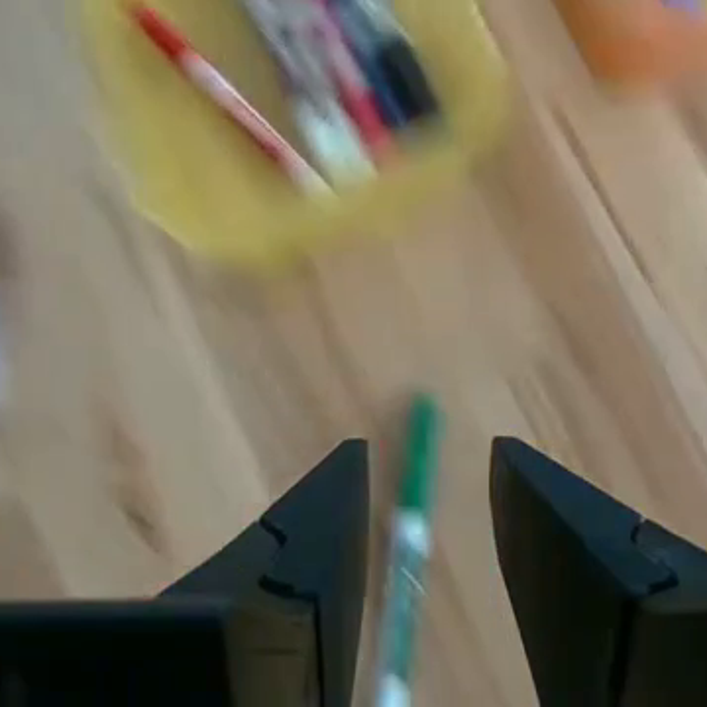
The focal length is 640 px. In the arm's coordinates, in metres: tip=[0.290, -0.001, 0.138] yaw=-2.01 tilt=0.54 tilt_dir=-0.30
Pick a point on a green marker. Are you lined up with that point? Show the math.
Green marker: pixel (413, 493)
Where the gripper would land: (430, 467)
Error right in the picture ≈ -0.007 m
Error up in the picture ≈ -0.010 m
Picture right, in the arm's axes = (cos(yaw), sin(yaw)) = (cos(-2.01), sin(-2.01)) = (-0.425, -0.905)
Picture up, in the arm's axes = (-sin(yaw), cos(yaw)) = (0.905, -0.425)
Move = error right × picture right + error up × picture up = -0.007 × (-0.425, -0.905) + (-0.010) × (0.905, -0.425) = (-0.006, 0.011) m
New position = tip + move = (0.290, -0.001) + (-0.006, 0.011) = (0.284, 0.010) m
Length of the move = √((-0.006)² + 0.011²) = 0.013 m
Lined up (within 0.02 m)? 0.013 < 0.02, so yes
